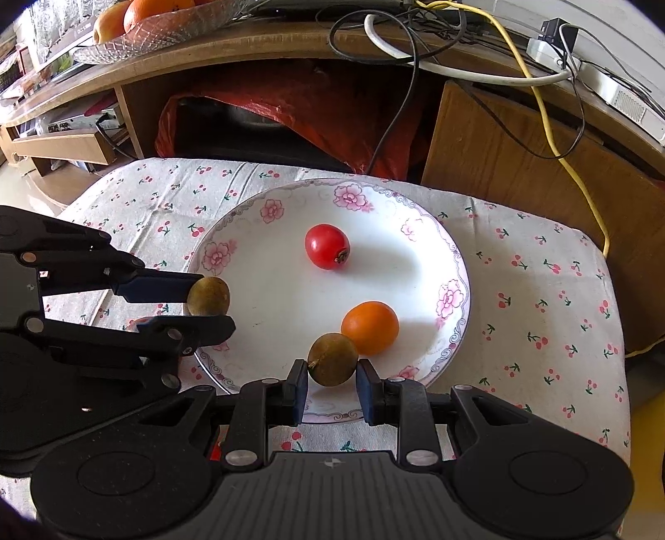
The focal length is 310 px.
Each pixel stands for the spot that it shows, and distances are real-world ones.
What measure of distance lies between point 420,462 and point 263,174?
11.16 inches

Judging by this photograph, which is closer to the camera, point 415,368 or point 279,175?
point 415,368

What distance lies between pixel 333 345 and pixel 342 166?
0.832ft

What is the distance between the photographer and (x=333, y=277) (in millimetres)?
217

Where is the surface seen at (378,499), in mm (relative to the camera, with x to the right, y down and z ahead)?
(7, 35, 43)

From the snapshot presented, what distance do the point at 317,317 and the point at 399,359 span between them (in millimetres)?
60

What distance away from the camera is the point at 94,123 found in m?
0.305

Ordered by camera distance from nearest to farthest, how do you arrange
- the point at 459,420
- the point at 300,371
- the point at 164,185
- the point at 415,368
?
the point at 459,420, the point at 300,371, the point at 415,368, the point at 164,185

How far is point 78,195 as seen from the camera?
1.710 ft

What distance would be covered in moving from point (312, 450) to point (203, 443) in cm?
10.8

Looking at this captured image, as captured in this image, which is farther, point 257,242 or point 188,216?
point 188,216

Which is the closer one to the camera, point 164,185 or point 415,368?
point 415,368

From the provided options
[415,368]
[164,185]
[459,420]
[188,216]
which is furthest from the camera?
[164,185]

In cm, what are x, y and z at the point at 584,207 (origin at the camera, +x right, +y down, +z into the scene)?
(24.4, -8.3, 21.8)

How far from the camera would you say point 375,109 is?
367mm

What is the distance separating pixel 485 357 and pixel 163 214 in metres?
0.304

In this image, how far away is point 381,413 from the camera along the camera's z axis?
3.91 inches

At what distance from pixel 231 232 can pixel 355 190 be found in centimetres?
10.2

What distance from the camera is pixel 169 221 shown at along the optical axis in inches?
10.08

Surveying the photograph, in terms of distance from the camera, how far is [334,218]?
242 mm

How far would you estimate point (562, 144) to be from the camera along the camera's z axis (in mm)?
184

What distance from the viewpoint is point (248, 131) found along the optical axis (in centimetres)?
37.7

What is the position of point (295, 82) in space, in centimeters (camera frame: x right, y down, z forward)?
(-4.7, -25.8, 31.2)
